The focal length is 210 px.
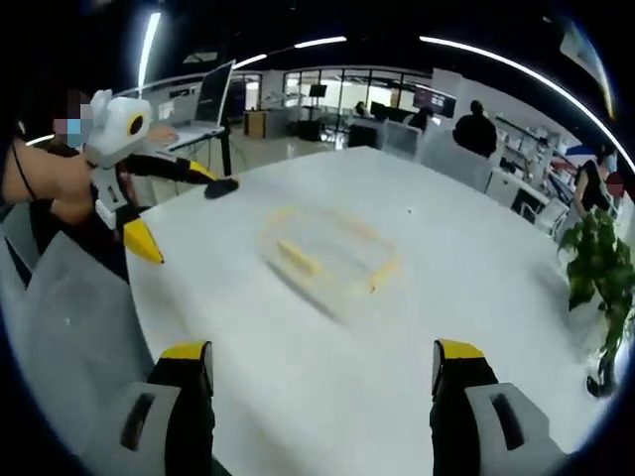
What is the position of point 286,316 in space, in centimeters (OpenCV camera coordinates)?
(-4.3, 9.2, 24.8)

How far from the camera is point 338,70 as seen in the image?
13.438ft

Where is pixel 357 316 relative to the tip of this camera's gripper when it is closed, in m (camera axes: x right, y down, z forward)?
(0.036, 0.040, 0.128)

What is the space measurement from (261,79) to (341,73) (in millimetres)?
2176

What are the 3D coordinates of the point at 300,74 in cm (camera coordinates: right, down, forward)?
(-56.2, -459.8, 437.1)

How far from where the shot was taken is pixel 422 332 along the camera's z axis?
0.777ft

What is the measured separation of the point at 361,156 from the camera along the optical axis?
35.84 inches

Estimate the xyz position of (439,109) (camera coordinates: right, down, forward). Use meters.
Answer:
(1.704, -1.923, 2.220)

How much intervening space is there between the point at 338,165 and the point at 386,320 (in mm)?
640

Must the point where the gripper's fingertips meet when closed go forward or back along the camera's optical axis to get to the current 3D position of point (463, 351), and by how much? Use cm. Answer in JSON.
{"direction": "back", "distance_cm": 4.7}

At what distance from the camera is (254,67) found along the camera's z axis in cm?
406.0

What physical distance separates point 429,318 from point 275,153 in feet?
12.175

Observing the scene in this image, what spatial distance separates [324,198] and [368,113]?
4.686 m

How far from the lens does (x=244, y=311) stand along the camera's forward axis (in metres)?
0.246

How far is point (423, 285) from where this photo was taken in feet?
1.002

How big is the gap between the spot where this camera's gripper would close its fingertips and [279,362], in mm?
119

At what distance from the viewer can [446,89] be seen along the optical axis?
10.017ft

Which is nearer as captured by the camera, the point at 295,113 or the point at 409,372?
the point at 409,372

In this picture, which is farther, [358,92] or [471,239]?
[358,92]

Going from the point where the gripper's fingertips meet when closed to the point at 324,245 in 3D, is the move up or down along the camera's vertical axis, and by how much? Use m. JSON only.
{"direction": "up", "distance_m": 0.051}

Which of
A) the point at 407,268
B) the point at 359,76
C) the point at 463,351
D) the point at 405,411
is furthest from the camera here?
the point at 359,76

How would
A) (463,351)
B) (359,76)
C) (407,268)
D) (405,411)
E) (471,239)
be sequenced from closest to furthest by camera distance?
(463,351) → (405,411) → (407,268) → (471,239) → (359,76)

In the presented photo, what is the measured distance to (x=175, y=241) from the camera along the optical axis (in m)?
0.338

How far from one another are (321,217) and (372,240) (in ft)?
0.386

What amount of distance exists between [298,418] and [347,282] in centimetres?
20.0

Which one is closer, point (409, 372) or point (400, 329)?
point (409, 372)

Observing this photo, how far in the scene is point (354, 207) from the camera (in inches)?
19.05
